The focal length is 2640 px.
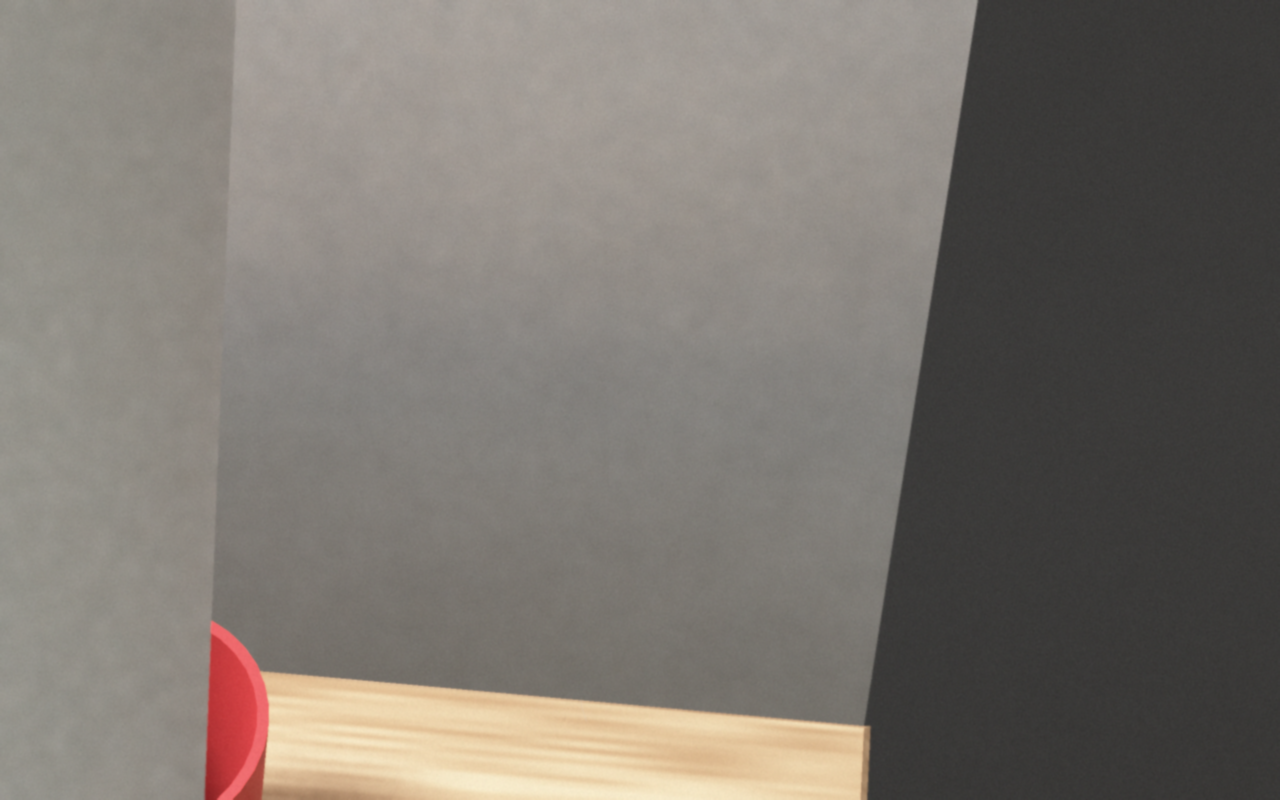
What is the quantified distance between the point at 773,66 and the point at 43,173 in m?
0.532

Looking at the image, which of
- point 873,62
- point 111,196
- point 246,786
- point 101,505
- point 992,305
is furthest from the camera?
point 992,305

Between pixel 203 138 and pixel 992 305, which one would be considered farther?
pixel 992 305

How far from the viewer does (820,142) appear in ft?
2.534

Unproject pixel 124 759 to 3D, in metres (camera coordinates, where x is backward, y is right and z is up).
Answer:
(-0.301, -0.059, -0.041)

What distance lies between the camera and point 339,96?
77.7cm

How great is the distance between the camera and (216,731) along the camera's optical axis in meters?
0.716

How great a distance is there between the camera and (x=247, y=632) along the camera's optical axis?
1.003 metres

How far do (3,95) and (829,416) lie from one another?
2.153 feet

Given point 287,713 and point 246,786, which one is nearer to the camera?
point 246,786

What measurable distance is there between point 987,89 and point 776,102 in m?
1.301

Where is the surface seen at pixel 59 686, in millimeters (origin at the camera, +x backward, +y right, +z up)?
(-284, -62, -31)

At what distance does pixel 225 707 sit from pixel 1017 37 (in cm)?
147.2

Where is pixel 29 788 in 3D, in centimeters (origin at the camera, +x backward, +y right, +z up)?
(-29.5, -6.8, -4.3)

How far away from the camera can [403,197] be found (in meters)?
0.808

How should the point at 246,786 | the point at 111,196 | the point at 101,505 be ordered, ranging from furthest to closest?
the point at 246,786 > the point at 101,505 > the point at 111,196

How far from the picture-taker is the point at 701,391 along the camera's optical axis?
2.841 feet

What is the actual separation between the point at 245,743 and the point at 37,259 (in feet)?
1.562

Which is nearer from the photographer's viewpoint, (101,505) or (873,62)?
(101,505)

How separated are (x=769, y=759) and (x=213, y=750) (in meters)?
0.159

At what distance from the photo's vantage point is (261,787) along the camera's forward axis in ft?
2.257

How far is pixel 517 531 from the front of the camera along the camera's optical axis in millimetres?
936

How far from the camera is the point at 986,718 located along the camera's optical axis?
5.485ft
